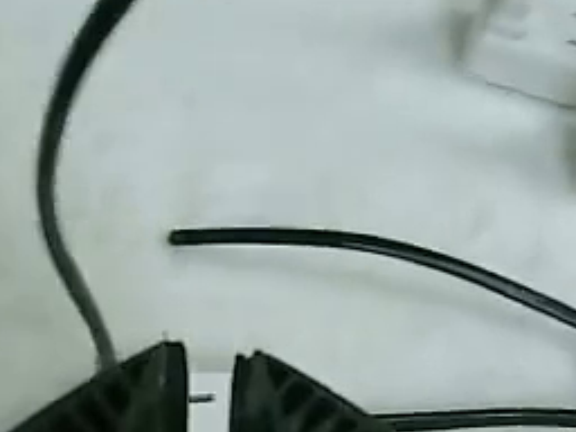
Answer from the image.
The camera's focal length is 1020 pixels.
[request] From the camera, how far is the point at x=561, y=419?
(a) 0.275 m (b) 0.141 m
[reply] (a) 0.275 m
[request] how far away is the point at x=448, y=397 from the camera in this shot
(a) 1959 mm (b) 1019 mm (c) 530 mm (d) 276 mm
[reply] (d) 276 mm
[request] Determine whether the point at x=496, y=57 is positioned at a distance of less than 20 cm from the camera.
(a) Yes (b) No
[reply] (b) No
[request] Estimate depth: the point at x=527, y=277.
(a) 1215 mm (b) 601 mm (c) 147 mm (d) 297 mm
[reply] (d) 297 mm
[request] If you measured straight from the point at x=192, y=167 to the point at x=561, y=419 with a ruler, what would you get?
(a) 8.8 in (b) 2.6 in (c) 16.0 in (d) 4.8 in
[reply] (d) 4.8 in
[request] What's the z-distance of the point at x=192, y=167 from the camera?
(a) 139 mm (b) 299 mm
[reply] (b) 299 mm
